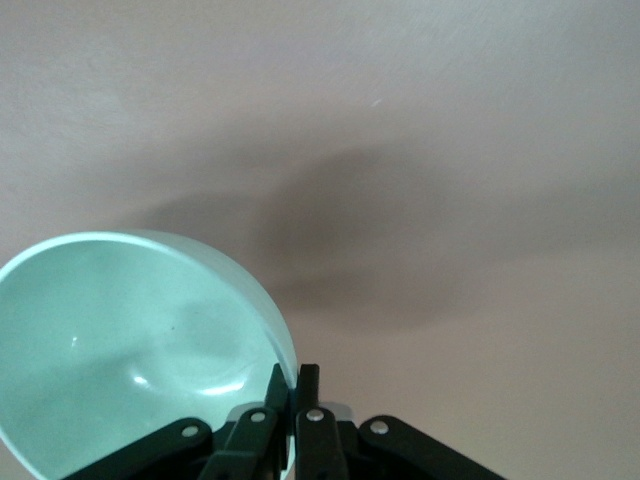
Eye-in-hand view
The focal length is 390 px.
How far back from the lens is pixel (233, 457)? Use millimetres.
91 mm
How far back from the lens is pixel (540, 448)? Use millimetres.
333 mm
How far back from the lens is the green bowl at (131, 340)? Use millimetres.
194 mm
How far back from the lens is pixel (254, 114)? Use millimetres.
239 mm
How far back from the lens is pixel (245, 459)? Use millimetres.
90 mm
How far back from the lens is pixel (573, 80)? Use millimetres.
218 mm
